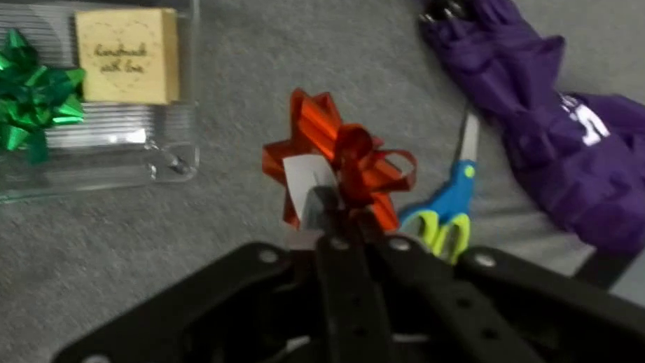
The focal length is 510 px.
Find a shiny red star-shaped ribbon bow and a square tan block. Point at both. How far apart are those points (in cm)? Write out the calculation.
Shiny red star-shaped ribbon bow: pixel (363, 172), depth ≈ 15.3 cm
Square tan block: pixel (129, 56), depth ≈ 27.9 cm
Gap in the image plane ≈ 11.7 cm
Depth gap = 27.9 - 15.3 = 12.6 cm
Total distance = √(gap in the image plane² + depth gap²) = √(11.7² + 12.6²) = 17.2 cm
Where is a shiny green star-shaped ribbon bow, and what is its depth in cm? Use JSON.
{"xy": [19, 92], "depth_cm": 27.6}
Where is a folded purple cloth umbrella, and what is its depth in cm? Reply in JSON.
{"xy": [537, 101], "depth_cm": 42.7}
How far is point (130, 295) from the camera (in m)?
0.348
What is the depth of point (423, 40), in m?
0.415
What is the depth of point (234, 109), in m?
0.355
